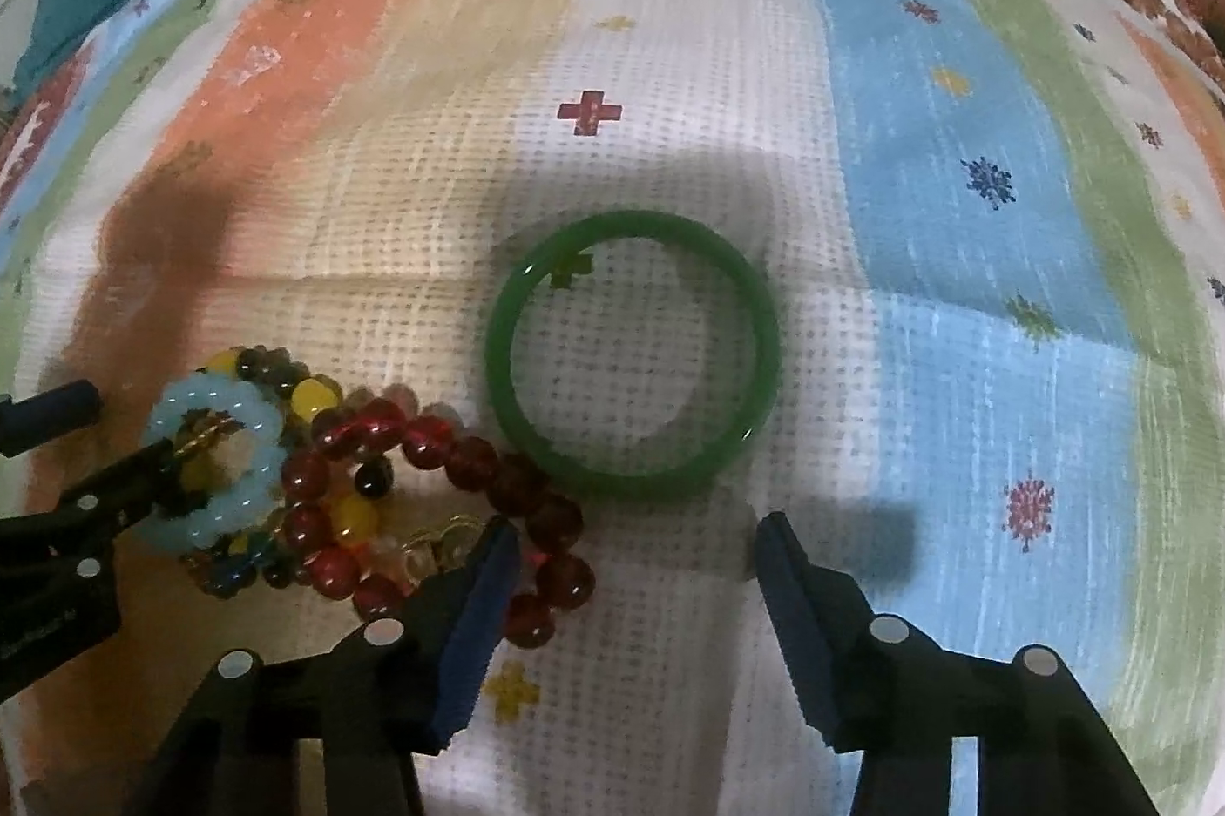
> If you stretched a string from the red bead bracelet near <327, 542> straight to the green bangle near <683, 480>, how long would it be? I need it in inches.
3.6
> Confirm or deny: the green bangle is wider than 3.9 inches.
no
